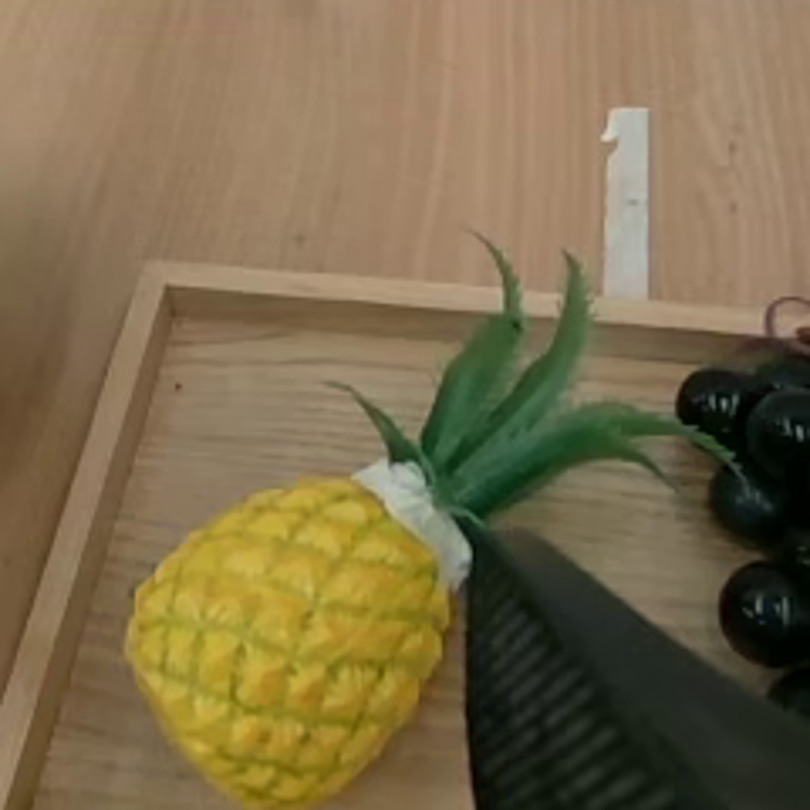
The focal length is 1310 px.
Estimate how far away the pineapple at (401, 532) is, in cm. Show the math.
True span ~ 11.1 cm
Endpoints: (173, 744), (575, 373)
Apparent span = sqrt((575 - 173)**2 + (744 - 373)**2) = 547 px
Depth = focal length * true span / apparent span = 1310 * 11.1 / 547 = 26.6 cm
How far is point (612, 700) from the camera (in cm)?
8.2
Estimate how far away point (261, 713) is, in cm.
24.1
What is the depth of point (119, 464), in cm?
32.9
